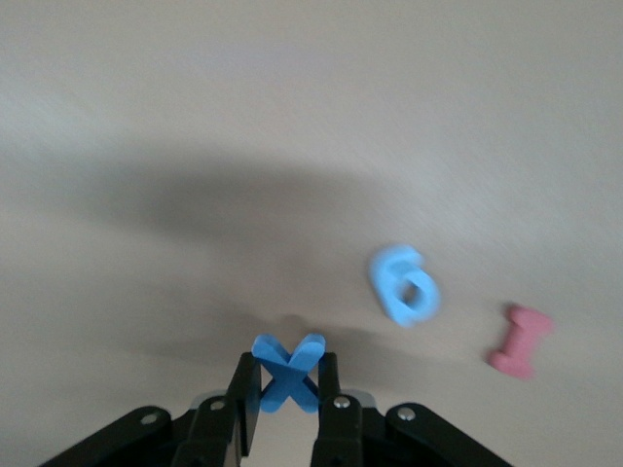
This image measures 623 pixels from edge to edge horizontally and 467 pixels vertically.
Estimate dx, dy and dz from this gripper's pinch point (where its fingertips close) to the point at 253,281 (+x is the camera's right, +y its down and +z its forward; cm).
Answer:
(-1.7, -3.8, 1.2)

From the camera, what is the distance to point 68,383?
0.184 m

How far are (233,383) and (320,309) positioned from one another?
2.23 inches

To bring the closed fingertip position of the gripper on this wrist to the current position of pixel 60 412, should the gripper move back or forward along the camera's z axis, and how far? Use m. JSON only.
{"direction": "forward", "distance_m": 0.022}

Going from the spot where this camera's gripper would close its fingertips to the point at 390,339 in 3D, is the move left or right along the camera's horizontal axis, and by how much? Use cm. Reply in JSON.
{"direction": "right", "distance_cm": 4.7}

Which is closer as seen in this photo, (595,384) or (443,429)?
(443,429)

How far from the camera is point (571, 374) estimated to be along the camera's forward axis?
176mm

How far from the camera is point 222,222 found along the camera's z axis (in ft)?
0.567

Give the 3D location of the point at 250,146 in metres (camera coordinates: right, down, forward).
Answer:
(-0.028, -0.040, 0.169)

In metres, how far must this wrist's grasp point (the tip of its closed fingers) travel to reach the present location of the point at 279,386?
0.009

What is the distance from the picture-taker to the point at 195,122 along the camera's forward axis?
6.61 inches

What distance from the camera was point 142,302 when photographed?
7.01 inches

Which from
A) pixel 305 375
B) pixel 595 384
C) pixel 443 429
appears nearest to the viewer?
pixel 443 429

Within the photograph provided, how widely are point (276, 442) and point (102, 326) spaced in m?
0.102

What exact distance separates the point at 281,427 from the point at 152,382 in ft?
0.220

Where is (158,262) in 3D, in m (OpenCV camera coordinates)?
(-0.073, 0.013, 0.176)

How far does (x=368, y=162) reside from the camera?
168 mm

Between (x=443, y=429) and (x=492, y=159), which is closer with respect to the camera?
(x=443, y=429)

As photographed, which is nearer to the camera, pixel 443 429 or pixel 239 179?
pixel 443 429

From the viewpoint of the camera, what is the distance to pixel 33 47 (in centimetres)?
16.6

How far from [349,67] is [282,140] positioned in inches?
1.69

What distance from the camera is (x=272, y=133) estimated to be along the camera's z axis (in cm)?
16.8

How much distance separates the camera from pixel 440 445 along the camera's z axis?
0.095 metres

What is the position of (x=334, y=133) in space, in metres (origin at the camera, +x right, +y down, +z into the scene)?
(0.009, -0.045, 0.167)

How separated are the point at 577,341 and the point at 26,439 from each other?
0.894ft

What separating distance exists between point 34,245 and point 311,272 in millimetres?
131

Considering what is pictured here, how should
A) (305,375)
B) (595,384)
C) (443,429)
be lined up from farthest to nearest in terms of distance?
(595,384) → (305,375) → (443,429)
